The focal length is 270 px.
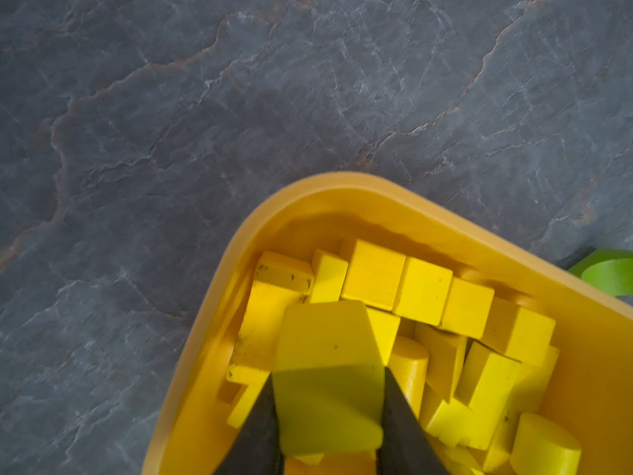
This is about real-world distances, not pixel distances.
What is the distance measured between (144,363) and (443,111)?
0.234 m

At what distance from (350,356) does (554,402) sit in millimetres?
200

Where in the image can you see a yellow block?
(323,336)

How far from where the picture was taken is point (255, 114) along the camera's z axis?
15.5 cm

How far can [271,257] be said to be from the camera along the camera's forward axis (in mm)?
134

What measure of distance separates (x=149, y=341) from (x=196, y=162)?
99mm

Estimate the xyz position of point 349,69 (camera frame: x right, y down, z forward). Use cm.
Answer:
(2.0, -9.7, 16.2)

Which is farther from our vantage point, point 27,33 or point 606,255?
point 606,255

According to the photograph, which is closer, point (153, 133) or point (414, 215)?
point (414, 215)

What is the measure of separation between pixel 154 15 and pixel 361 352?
0.609ft

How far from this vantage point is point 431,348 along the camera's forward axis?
15.6 cm

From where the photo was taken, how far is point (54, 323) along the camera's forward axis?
147 millimetres

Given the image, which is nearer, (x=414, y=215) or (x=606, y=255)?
(x=414, y=215)

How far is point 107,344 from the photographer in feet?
0.498

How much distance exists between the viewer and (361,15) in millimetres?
161

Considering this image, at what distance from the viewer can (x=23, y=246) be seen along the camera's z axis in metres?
0.142

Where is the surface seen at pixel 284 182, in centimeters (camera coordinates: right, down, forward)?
(-1.9, -3.1, 16.1)

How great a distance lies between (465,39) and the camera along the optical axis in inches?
6.83
